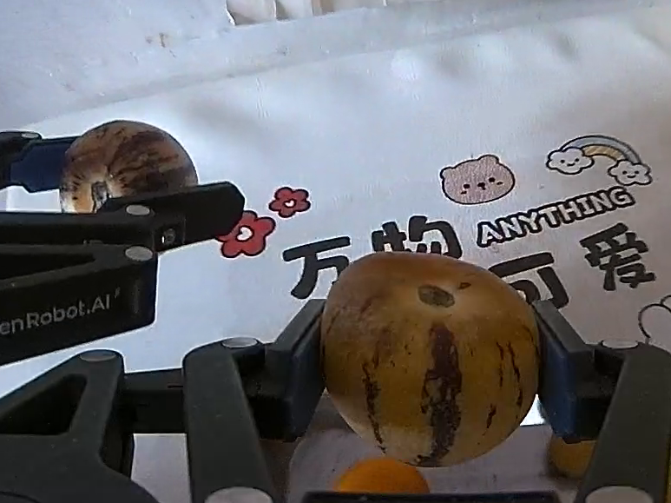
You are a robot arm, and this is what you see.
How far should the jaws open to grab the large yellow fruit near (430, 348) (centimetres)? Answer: 4.0 cm wide.
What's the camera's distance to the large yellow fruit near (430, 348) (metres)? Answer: Approximately 0.110 m.
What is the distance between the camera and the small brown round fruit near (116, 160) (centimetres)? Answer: The camera is 19.6 cm from the small brown round fruit near (116, 160).
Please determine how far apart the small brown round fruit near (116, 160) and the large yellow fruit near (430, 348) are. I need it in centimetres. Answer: It's about 13.8 cm.
